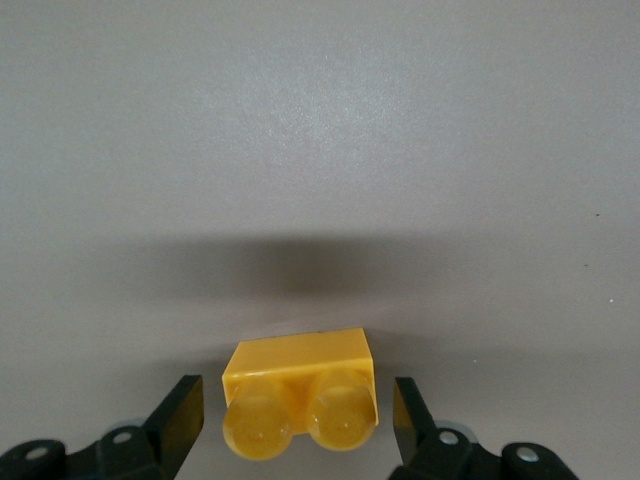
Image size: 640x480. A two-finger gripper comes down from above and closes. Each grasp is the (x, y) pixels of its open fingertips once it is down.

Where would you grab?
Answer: [[295, 332], [308, 436]]

